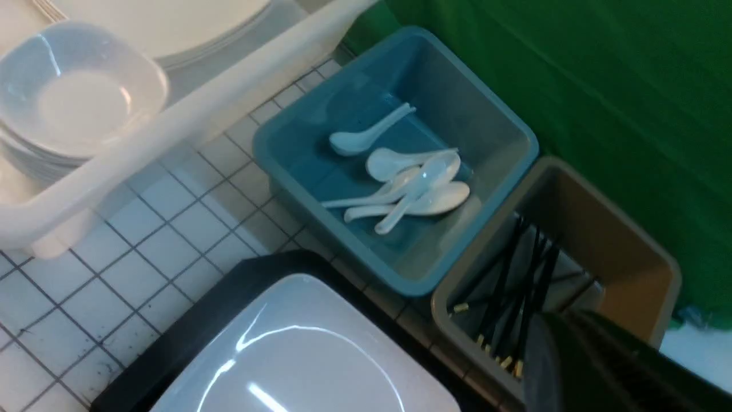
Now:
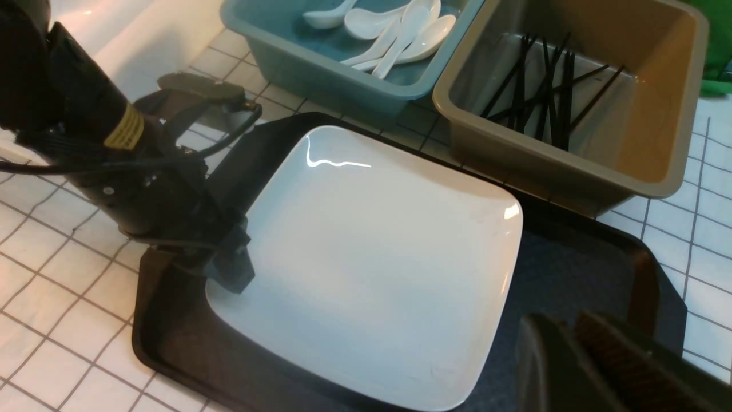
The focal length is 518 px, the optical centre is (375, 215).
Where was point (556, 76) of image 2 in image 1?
[538, 272]
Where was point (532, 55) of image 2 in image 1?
[524, 240]
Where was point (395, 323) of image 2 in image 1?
out of view
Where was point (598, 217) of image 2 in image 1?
out of view
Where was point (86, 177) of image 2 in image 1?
moved
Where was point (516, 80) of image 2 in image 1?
[503, 264]
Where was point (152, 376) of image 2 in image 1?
out of view
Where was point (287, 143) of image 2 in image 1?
[273, 281]
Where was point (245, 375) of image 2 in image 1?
out of view
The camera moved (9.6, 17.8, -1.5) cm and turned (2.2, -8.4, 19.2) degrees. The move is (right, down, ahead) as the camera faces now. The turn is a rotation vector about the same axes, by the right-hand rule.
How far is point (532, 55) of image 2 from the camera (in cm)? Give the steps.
Match in image 1: (524, 240)
Lens distortion: small
Corrected for the turn = (524, 240) rotated by (-2.2, 8.4, -19.2) degrees = (613, 195)
Shift in y = 195 − 55 = 140 px
Pixels from centre = 195 − 215 = -20 px
Depth = (focal length × move down − pixels from centre × move ahead) / shift = (518 × 17.8 − (-20) × (-1.5)) / 140 = (9220.4 − 30) / 140 = 9190.4 / 140 = 65.6 cm
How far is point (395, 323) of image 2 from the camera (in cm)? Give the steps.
Match in image 1: out of view, so can't triangulate
Depth ≈ 44.8 cm
